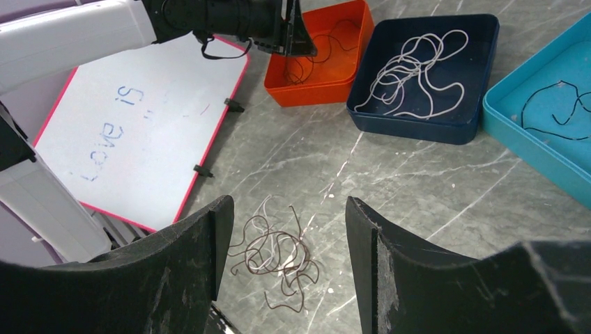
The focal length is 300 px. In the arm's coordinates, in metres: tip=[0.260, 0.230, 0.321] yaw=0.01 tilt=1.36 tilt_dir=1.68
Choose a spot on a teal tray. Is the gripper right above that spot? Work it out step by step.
Teal tray: pixel (559, 156)
Going straight down, the gripper lands at: (396, 274)
Offset right in the image ≈ 0.198 m
Offset up in the image ≈ 0.106 m
Image right, in the arm's axes = (cos(yaw), sin(yaw)) = (cos(0.01), sin(0.01)) = (1.000, 0.010)
Image up, in the arm's axes = (-sin(yaw), cos(yaw)) = (-0.010, 1.000)
Move = offset right × image right + offset up × image up = 0.198 × (1.000, 0.010) + 0.106 × (-0.010, 1.000) = (0.197, 0.108) m
Goal = tip + move = (0.260, 0.230) + (0.197, 0.108) = (0.457, 0.338) m
Distance to move = √(0.197² + 0.108²) = 0.225 m
Lined up (within 0.02 m)? 0.225 ≥ 0.02, so no
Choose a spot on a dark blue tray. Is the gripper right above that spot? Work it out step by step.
Dark blue tray: pixel (452, 128)
Going straight down, the gripper lands at: (396, 274)
Offset right in the image ≈ 0.105 m
Offset up in the image ≈ 0.172 m
Image right, in the arm's axes = (cos(yaw), sin(yaw)) = (cos(0.01), sin(0.01)) = (1.000, 0.010)
Image up, in the arm's axes = (-sin(yaw), cos(yaw)) = (-0.010, 1.000)
Move = offset right × image right + offset up × image up = 0.105 × (1.000, 0.010) + 0.172 × (-0.010, 1.000) = (0.103, 0.173) m
Goal = tip + move = (0.260, 0.230) + (0.103, 0.173) = (0.363, 0.403) m
Distance to move = √(0.103² + 0.173²) = 0.201 m
Lined up (within 0.02 m)? 0.201 ≥ 0.02, so no
